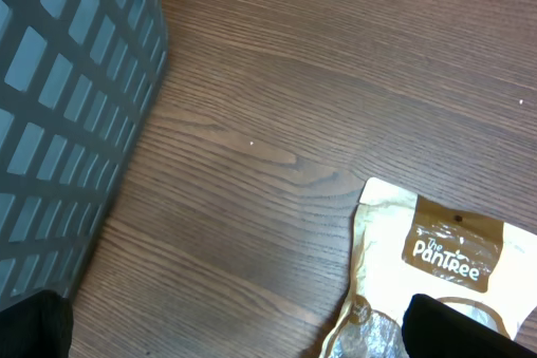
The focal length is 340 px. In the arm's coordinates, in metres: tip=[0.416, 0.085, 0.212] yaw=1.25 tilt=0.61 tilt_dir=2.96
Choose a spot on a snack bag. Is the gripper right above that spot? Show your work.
Snack bag: at (437, 251)
Going straight down, the gripper lands at: (251, 263)
Offset right in the image ≈ 0.150 m
Offset up in the image ≈ 0.013 m
Image right, in the arm's axes = (cos(yaw), sin(yaw)) = (cos(1.25), sin(1.25)) = (0.315, 0.949)
Image up, in the arm's axes = (-sin(yaw), cos(yaw)) = (-0.949, 0.315)
Move = offset right × image right + offset up × image up = 0.150 × (0.315, 0.949) + 0.013 × (-0.949, 0.315) = (0.035, 0.146) m
Goal = tip + move = (0.416, 0.085) + (0.035, 0.146) = (0.451, 0.231) m
Length of the move = √(0.035² + 0.146²) = 0.150 m
Lined up (within 0.02 m)? 0.150 ≥ 0.02, so no
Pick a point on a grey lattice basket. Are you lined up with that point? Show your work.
Grey lattice basket: at (25, 75)
Going straight down, the gripper lands at: (251, 263)
Offset right in the image ≈ -0.096 m
Offset up in the image ≈ 0.091 m
Image right, in the arm's axes = (cos(yaw), sin(yaw)) = (cos(1.25), sin(1.25)) = (0.315, 0.949)
Image up, in the arm's axes = (-sin(yaw), cos(yaw)) = (-0.949, 0.315)
Move = offset right × image right + offset up × image up = -0.096 × (0.315, 0.949) + 0.091 × (-0.949, 0.315) = (-0.117, -0.062) m
Goal = tip + move = (0.416, 0.085) + (-0.117, -0.062) = (0.299, 0.023) m
Length of the move = √((-0.117)² + (-0.062)²) = 0.132 m
Lined up (within 0.02 m)? 0.132 ≥ 0.02, so no
